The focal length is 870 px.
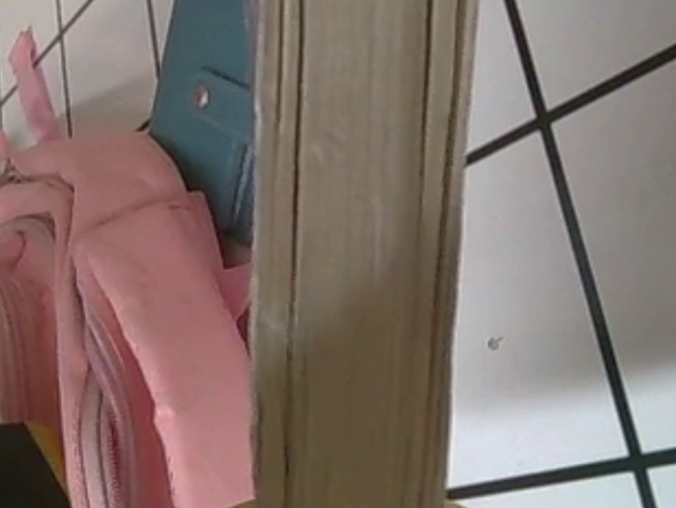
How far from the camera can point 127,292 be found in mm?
303

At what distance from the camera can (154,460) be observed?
298mm

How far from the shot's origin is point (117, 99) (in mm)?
460

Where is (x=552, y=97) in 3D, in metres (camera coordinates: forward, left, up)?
(0.257, -0.064, 0.047)

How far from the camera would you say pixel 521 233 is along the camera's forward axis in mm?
263

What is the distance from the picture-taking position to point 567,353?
0.817ft

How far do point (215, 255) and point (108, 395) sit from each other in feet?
0.25

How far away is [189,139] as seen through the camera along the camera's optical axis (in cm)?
37.4

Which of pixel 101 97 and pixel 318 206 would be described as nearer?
pixel 318 206

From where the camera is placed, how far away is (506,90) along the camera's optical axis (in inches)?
10.60

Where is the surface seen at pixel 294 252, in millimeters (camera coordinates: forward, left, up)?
(56, 3, 0)

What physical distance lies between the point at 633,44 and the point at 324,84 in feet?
0.68

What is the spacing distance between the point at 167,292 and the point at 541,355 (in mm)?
133

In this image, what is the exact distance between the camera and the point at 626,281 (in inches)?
9.30

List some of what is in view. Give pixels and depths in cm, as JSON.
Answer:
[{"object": "small teal case", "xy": [204, 110], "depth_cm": 36.5}]

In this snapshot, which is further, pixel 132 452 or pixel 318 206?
pixel 132 452

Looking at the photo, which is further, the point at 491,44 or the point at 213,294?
the point at 213,294

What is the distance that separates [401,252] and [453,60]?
0.042 feet
